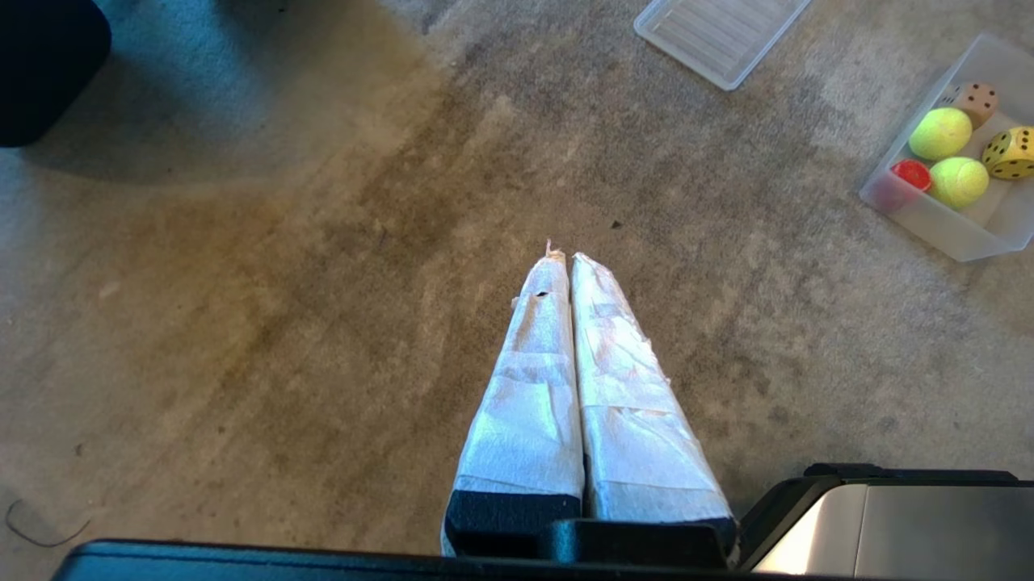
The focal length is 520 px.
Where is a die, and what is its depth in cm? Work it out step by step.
Pixel: (1006, 156)
Edge pixels: (1007, 131), (1007, 179)
Span in pixels = 179 - 131 = 48 px
Real span ≈ 6.3 cm
Depth = focal length * real span / span in pixels = 520 * 6.3 / 48 = 68.2 cm
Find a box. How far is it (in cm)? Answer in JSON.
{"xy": [985, 231], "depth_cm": 62.2}
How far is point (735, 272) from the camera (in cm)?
68.6
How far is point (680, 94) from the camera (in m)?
0.759
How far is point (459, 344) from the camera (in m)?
0.667
